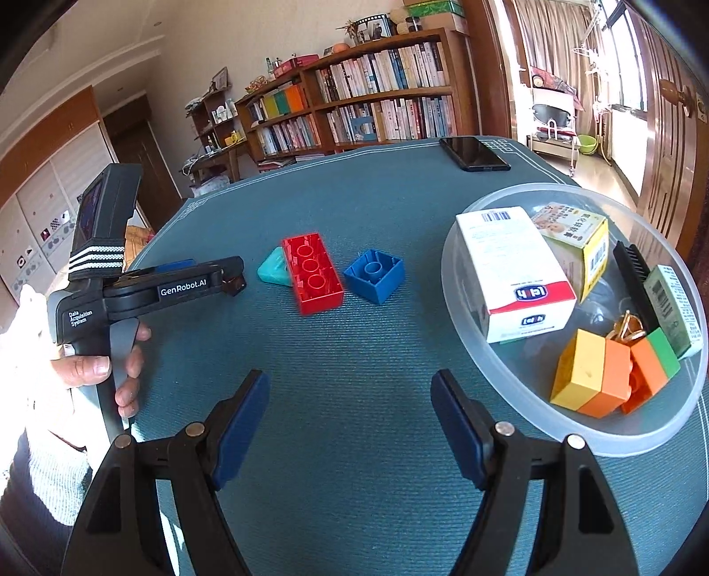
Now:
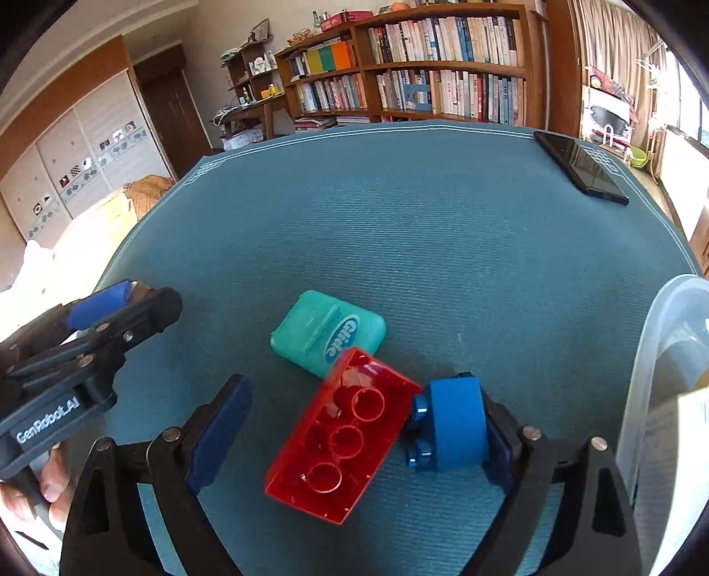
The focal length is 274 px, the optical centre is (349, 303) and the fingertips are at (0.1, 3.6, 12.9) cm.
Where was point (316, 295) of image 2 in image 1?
[281, 248]
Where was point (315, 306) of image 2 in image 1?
[281, 252]
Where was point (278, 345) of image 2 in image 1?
[262, 273]
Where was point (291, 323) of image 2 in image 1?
[268, 261]
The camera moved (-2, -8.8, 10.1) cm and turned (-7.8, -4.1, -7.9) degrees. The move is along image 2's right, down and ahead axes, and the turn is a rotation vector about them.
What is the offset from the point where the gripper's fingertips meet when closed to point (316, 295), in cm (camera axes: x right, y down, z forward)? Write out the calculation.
Match in image 1: (281, 248)
Lens distortion: small
Corrected for the turn = (281, 248) rotated by (7.8, 4.1, 7.9) degrees = (310, 201)
Shift in y = 201 − 295 = -94 px
Pixels from centre = 201 − 303 = -102 px
Depth = (focal length × move down − pixels from centre × move ahead) ÷ shift = (274 × (-8.8) − (-102) × 10.1) ÷ (-94) = (-2411.2 − (-1030.2)) ÷ (-94) = -1381 ÷ (-94) = 14.7 cm
Right of the camera = (x − centre x) × depth ÷ focal length = (316 − 349) × 14.7 ÷ 274 = -1.8 cm
Down from the camera = (y − centre y) × depth ÷ focal length = (295 − 303) × 14.7 ÷ 274 = -0.4 cm
From the fingertips = (right, down, depth) − fingertips = (-1.8, -0.4, 14.7) − (0.1, 3.6, 12.9) = (-1.9, -4.0, 1.8) cm
Between the fingers? no
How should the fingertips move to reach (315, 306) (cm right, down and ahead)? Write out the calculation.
Match in image 1: (281, 252)
Lens distortion: small
Corrected for the turn = (281, 252) rotated by (7.8, 4.1, 7.9) degrees = (310, 205)
Shift in y = 205 − 306 = -101 px
Pixels from centre = 205 − 303 = -98 px
Depth = (focal length × move down − pixels from centre × move ahead) ÷ shift = (274 × (-8.8) − (-98) × 10.1) ÷ (-101) = (-2411.2 − (-989.8)) ÷ (-101) = -1421.4 ÷ (-101) = 14.1 cm
Right of the camera = (x − centre x) × depth ÷ focal length = (315 − 349) × 14.1 ÷ 274 = -1.7 cm
Down from the camera = (y − centre y) × depth ÷ focal length = (306 − 303) × 14.1 ÷ 274 = 0.2 cm
From the fingertips = (right, down, depth) − fingertips = (-1.7, 0.2, 14.1) − (0.1, 3.6, 12.9) = (-1.8, -3.4, 1.2) cm
Between the fingers? no
